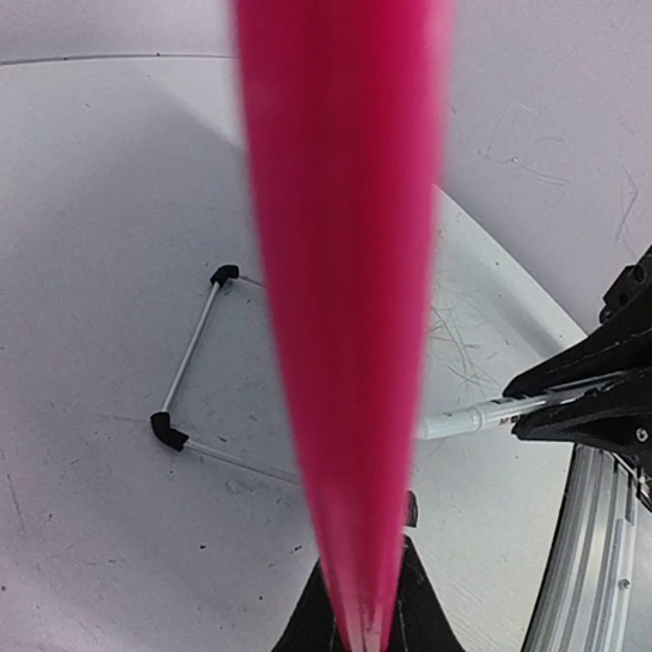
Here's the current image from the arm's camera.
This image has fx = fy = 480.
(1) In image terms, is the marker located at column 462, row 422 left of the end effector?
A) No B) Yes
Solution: A)
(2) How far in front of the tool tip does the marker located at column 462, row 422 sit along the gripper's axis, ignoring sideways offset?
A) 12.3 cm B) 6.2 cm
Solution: B)
